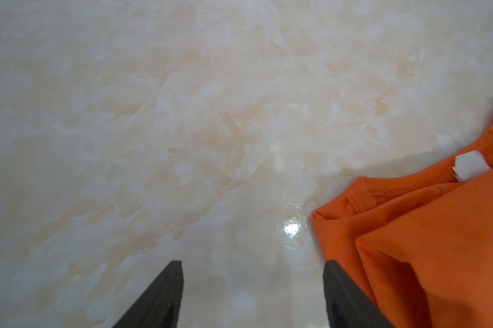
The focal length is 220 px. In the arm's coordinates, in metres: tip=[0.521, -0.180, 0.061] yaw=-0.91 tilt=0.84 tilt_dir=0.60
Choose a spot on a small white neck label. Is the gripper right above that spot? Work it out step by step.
Small white neck label: at (470, 165)
Where the gripper would land: (250, 264)
Error right in the image ≈ 0.161 m
Error up in the image ≈ 0.059 m
Image right, in the arm's axes = (cos(yaw), sin(yaw)) = (cos(-0.91), sin(-0.91)) = (0.614, -0.790)
Image up, in the arm's axes = (-sin(yaw), cos(yaw)) = (0.790, 0.614)
Move = error right · image right + error up · image up = 0.161 · (0.614, -0.790) + 0.059 · (0.790, 0.614) = (0.145, -0.091) m
Target = tip + move = (0.521, -0.180) + (0.145, -0.091) = (0.666, -0.271) m
Distance to move = √(0.145² + (-0.091)²) = 0.171 m
Lined up (within 0.02 m)? 0.171 ≥ 0.02, so no
